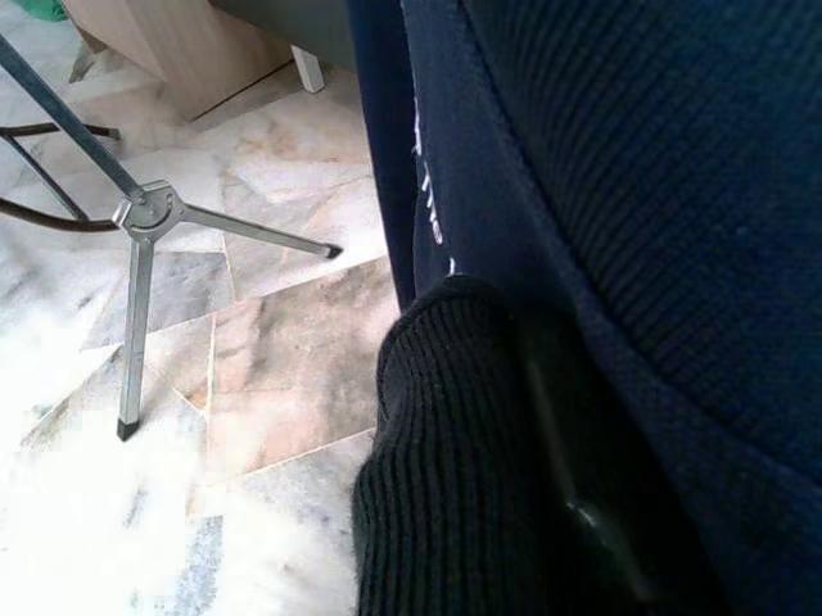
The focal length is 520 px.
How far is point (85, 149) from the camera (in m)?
0.580
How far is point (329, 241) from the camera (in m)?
0.981
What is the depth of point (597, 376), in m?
0.064
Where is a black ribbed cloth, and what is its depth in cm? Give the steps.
Position in the image: (434, 368)
Edges: (371, 455), (537, 443)
Size in the image = √((537 - 371)² + (455 - 443)²) = 166 px
True size ≈ 2.0 cm
Depth = focal length × true size / size in the image = 520 × 2.0 / 166 = 6.3 cm
